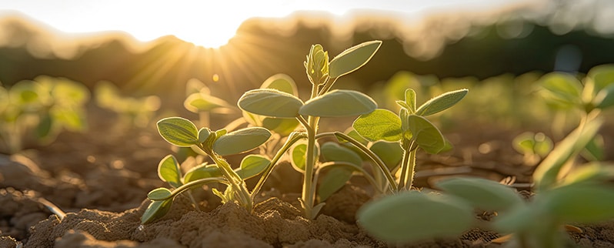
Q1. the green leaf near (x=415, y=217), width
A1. 2 centimetres

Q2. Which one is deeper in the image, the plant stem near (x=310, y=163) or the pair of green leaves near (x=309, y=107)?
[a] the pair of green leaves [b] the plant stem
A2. b

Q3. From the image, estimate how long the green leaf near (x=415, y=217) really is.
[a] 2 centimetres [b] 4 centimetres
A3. b

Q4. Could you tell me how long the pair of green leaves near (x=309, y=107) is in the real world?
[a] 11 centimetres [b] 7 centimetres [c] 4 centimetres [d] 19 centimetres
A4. b

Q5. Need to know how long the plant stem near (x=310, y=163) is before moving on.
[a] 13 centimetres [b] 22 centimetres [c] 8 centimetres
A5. c

